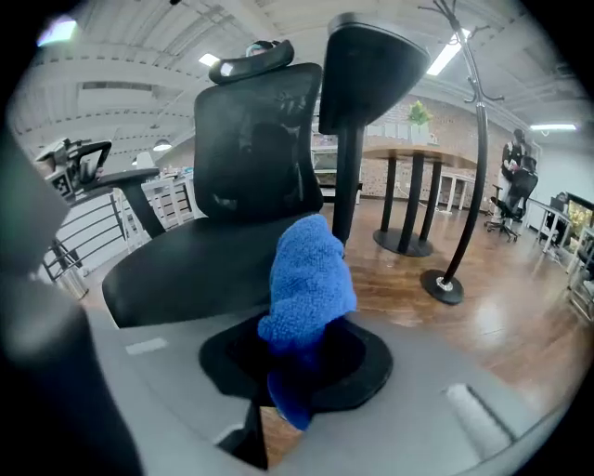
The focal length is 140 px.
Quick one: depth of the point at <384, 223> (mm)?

1240 mm

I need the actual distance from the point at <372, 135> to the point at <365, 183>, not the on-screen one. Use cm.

97.9 cm

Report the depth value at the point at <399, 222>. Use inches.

57.4 in

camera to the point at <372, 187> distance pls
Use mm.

2625 mm

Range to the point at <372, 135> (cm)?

218.7 cm

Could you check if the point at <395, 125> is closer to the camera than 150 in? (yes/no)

Yes

